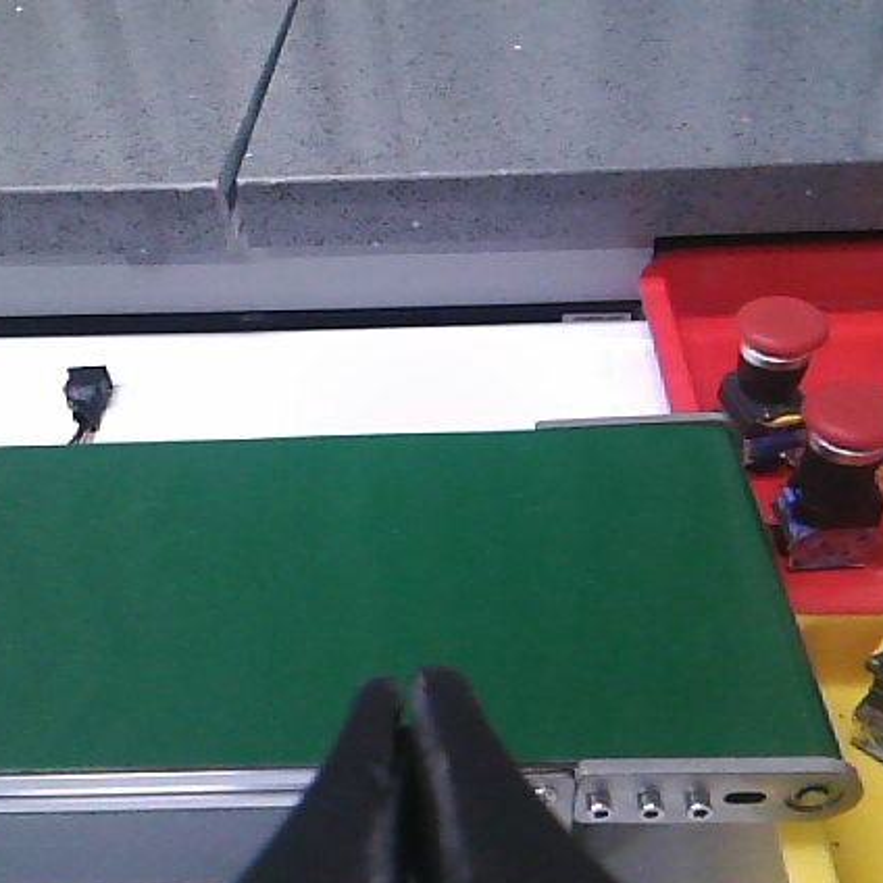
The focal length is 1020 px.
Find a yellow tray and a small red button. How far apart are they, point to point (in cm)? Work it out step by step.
Yellow tray: pixel (861, 865), depth: about 34.0 cm
Small red button: pixel (777, 323), depth: about 43.3 cm
Gap in the image plane: about 19.2 cm
Depth gap = 43.3 - 34.0 = 9.3 cm
Distance = sqrt(gap in the image plane^2 + depth gap^2) = sqrt(19.2^2 + 9.3^2) = 21.3 cm
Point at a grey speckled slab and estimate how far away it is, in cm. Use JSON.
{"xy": [427, 123], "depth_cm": 55.6}
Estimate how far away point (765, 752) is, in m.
0.297
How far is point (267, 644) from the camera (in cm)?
33.6
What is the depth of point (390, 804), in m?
0.085
